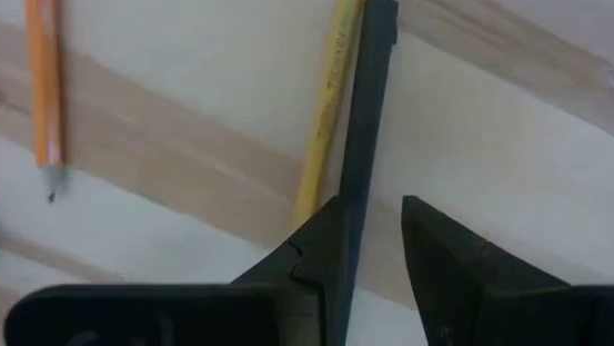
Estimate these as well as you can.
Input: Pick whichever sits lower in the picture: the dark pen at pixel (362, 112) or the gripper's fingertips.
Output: In the picture, the gripper's fingertips appear lower than the dark pen at pixel (362, 112).
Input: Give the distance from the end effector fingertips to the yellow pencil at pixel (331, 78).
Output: Looks like 4 centimetres.
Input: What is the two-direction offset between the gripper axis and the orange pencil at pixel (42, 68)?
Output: Move the gripper 11 centimetres to the left and 4 centimetres up.
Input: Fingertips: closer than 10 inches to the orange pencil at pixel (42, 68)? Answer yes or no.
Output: Yes.
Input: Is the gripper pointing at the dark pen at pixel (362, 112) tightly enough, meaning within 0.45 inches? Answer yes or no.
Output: No.
